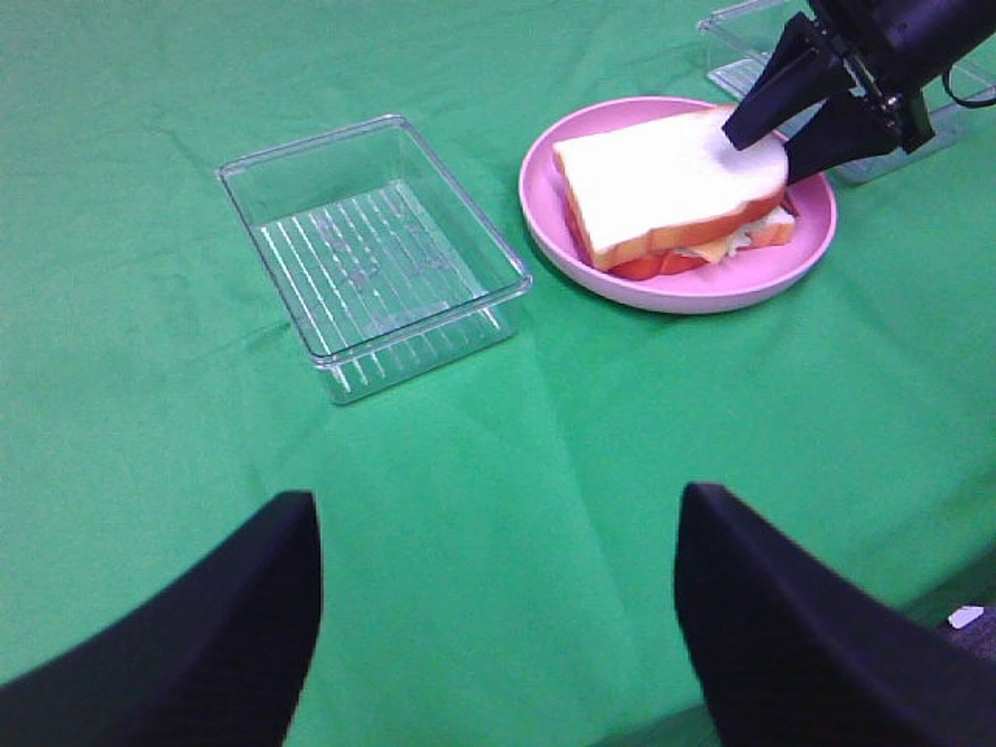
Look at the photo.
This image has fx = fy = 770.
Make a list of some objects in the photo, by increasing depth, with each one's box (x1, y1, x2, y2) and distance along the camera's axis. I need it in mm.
pink plate: [520, 96, 837, 314], 501 mm
clear plastic container: [218, 115, 532, 403], 508 mm
clear plastic container: [697, 0, 996, 182], 625 mm

